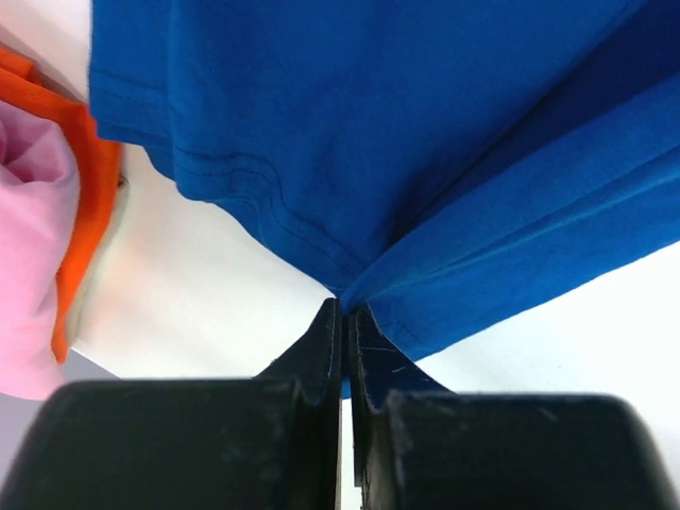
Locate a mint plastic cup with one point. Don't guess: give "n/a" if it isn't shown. n/a
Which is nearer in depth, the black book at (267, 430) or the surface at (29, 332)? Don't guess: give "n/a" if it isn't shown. n/a
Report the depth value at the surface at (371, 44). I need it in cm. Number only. 11.3
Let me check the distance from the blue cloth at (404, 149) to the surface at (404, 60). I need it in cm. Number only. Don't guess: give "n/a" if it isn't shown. 2.6
